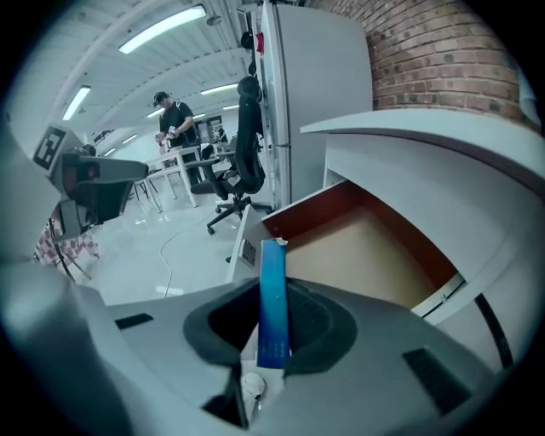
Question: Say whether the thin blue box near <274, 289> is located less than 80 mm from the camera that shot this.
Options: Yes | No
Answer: No

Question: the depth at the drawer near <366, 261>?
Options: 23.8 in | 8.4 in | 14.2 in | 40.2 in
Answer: 8.4 in

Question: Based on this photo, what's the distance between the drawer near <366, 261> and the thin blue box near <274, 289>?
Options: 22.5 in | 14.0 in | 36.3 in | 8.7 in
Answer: 8.7 in

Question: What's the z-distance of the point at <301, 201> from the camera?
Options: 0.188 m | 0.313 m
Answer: 0.313 m

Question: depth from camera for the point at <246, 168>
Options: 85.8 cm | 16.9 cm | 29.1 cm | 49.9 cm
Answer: 85.8 cm

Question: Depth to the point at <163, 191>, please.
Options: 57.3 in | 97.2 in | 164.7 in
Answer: 97.2 in

